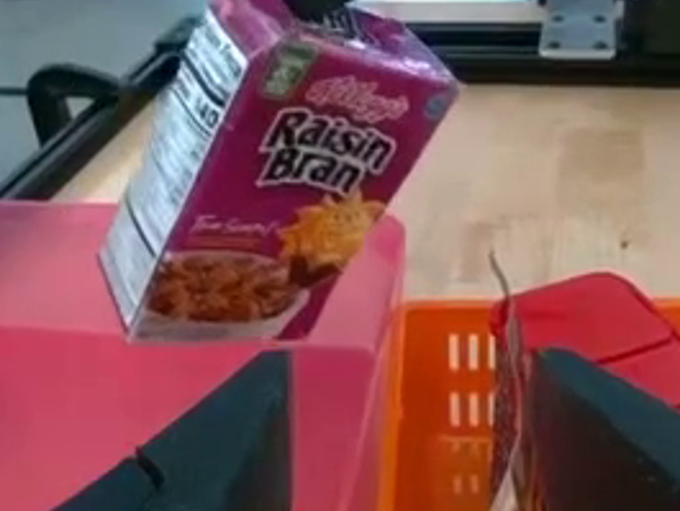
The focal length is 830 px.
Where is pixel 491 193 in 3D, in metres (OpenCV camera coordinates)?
(0.084, -0.034, 0.462)

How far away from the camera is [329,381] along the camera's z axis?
35.0 cm

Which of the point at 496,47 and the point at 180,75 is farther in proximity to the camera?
the point at 496,47

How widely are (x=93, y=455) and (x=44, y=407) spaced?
0.043 meters

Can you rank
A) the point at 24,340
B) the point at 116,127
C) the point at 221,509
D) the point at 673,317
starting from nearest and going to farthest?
1. the point at 221,509
2. the point at 673,317
3. the point at 24,340
4. the point at 116,127

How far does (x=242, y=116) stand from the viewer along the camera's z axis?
0.761ft

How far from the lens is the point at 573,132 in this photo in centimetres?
51.2

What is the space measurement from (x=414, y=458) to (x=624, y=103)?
34.0 cm

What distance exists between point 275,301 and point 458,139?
0.267 m

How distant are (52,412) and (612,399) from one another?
31.1cm

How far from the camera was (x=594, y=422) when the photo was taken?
86mm

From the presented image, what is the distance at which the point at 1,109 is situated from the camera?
2.741 meters

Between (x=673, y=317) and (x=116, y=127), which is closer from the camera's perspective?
(x=673, y=317)

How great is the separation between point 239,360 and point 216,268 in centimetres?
11.4

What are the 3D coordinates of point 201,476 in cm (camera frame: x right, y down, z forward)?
(-1.2, 1.9, 7.1)

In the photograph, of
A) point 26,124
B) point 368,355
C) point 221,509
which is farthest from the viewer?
point 26,124

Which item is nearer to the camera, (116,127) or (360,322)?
(360,322)

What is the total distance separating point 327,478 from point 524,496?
114 millimetres

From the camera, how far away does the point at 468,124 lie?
53.1 cm

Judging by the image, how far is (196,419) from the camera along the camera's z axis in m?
0.083

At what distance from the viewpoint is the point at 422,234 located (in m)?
0.435

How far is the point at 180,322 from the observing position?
0.273m

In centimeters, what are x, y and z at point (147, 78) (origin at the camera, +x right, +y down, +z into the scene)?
(-14.1, -13.0, 60.3)
